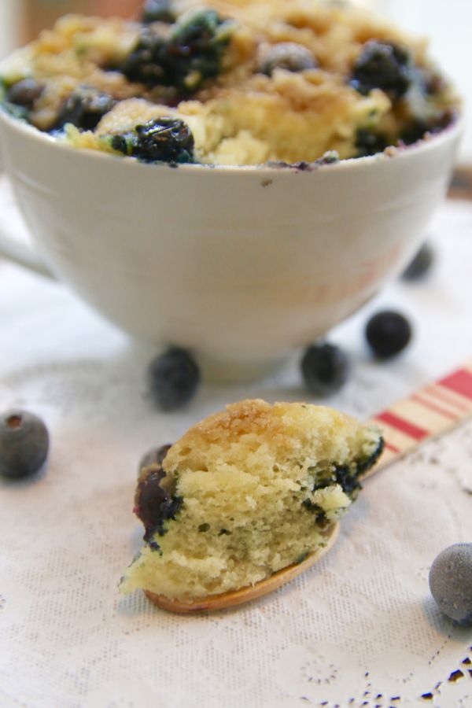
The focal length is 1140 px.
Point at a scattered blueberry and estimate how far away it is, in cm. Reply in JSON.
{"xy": [173, 379], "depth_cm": 25.5}
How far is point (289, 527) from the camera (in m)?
0.21
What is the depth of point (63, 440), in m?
0.25
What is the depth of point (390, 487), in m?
0.23
